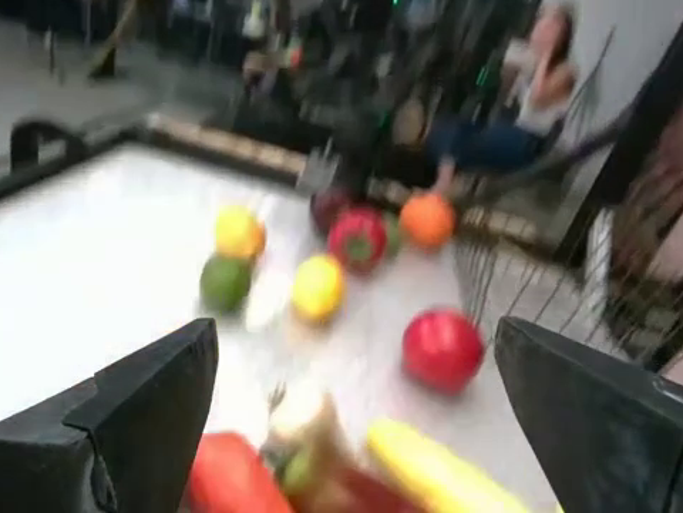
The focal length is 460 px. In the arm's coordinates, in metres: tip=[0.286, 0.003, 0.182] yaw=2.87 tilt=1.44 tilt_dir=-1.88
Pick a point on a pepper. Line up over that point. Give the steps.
Pepper: at (359, 228)
Going straight down, the gripper lands: below the image
Error right in the image ~ 0.075 m
Error up in the image ~ 0.395 m
Image right, in the arm's axes = (cos(yaw), sin(yaw)) = (cos(2.87), sin(2.87)) = (-0.963, 0.268)
Image up, in the arm's axes = (-sin(yaw), cos(yaw)) = (-0.268, -0.963)
Move = error right * image right + error up * image up = 0.075 * (-0.963, 0.268) + 0.395 * (-0.268, -0.963) = (-0.178, -0.360) m
Goal = tip + move = (0.286, 0.003) + (-0.178, -0.360) = (0.108, -0.357) m
Distance to move = sqrt((-0.178)**2 + (-0.360)**2) = 0.402 m
Lined up before the move (within 0.02 m)? 0.402 >= 0.02, so no
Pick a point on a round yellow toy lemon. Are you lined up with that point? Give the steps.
Round yellow toy lemon: at (318, 291)
Going straight down, the gripper lands: below the image
Error right in the image ~ 0.032 m
Error up in the image ~ 0.279 m
Image right, in the arm's axes = (cos(yaw), sin(yaw)) = (cos(2.87), sin(2.87)) = (-0.963, 0.268)
Image up, in the arm's axes = (-sin(yaw), cos(yaw)) = (-0.268, -0.963)
Move = error right * image right + error up * image up = 0.032 * (-0.963, 0.268) + 0.279 * (-0.268, -0.963) = (-0.106, -0.260) m
Goal = tip + move = (0.286, 0.003) + (-0.106, -0.260) = (0.180, -0.257) m
Distance to move = sqrt((-0.106)**2 + (-0.260)**2) = 0.281 m
Lined up (within 0.02 m)? 0.281 >= 0.02, so no
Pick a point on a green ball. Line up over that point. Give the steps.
Green ball: at (226, 271)
Going straight down, the gripper lands: below the image
Error right in the image ~ -0.052 m
Error up in the image ~ 0.273 m
Image right, in the arm's axes = (cos(yaw), sin(yaw)) = (cos(2.87), sin(2.87)) = (-0.963, 0.268)
Image up, in the arm's axes = (-sin(yaw), cos(yaw)) = (-0.268, -0.963)
Move = error right * image right + error up * image up = -0.052 * (-0.963, 0.268) + 0.273 * (-0.268, -0.963) = (-0.023, -0.277) m
Goal = tip + move = (0.286, 0.003) + (-0.023, -0.277) = (0.263, -0.274) m
Distance to move = sqrt((-0.023)**2 + (-0.277)**2) = 0.278 m
Lined up before the move (within 0.02 m)? 0.278 >= 0.02, so no
